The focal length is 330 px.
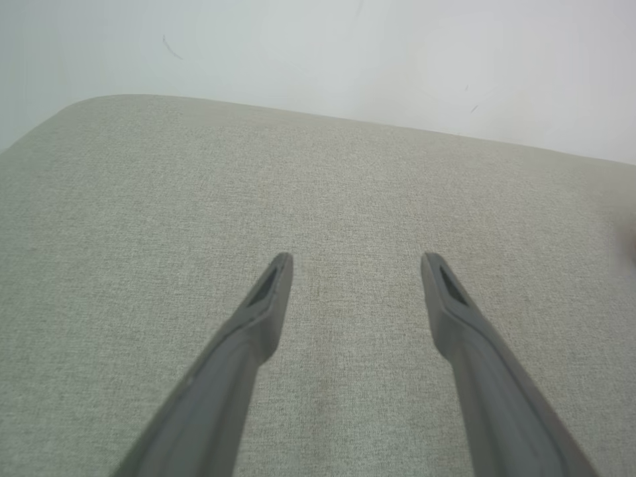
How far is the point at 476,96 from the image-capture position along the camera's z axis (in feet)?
1.951

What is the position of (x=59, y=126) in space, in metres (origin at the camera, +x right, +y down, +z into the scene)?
(-0.295, -0.129, 0.382)

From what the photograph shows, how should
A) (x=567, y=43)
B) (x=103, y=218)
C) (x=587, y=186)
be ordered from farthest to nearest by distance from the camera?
1. (x=567, y=43)
2. (x=587, y=186)
3. (x=103, y=218)

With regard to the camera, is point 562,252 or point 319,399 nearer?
point 319,399

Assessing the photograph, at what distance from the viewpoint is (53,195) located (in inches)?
11.17

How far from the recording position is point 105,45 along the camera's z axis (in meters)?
0.558

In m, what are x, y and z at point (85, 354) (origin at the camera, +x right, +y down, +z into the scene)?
(-0.135, 0.067, 0.198)

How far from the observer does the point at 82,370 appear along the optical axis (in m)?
0.193

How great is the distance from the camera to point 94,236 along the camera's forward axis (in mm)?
253

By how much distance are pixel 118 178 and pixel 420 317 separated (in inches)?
11.21

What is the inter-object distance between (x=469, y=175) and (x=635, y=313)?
0.679ft

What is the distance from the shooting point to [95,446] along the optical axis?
17.1 cm

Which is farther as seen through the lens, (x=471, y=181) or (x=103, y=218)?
(x=471, y=181)

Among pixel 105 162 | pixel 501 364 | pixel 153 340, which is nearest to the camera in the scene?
pixel 501 364

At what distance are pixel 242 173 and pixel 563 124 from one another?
698 millimetres

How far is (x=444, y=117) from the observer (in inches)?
24.65

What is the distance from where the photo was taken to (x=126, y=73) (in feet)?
1.928

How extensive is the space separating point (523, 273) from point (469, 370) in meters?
0.242

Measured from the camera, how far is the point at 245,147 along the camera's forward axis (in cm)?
35.3

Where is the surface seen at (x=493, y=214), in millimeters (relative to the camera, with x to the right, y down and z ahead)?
(177, -24, 309)

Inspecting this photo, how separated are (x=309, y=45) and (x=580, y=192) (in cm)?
48.0

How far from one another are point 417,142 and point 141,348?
0.378 m

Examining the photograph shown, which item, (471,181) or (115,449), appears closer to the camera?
(115,449)
